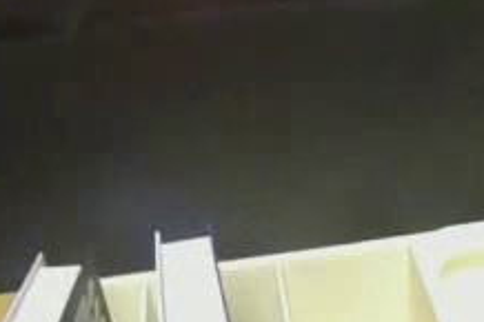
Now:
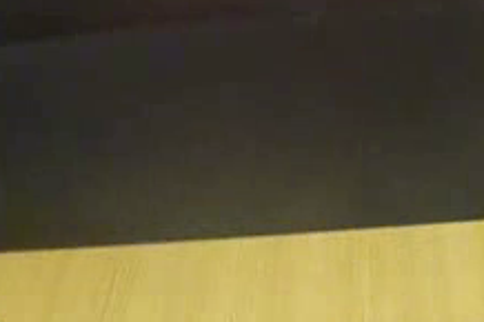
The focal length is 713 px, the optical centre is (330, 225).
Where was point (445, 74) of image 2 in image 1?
[192, 86]
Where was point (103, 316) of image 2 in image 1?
out of view
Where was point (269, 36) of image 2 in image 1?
[38, 57]
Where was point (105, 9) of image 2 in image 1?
out of view
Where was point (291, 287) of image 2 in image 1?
hidden
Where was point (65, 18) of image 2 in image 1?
out of view
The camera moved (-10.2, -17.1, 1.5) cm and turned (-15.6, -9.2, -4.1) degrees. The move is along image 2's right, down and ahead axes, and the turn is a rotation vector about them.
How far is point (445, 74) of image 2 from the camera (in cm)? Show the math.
Same point in image 1: (192, 86)
Lens distortion: too large to triangulate
Estimated depth ≈ 55.0 cm
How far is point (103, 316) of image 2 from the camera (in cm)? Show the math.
Same point in image 1: out of view, so can't triangulate
Estimated depth ≈ 71.8 cm
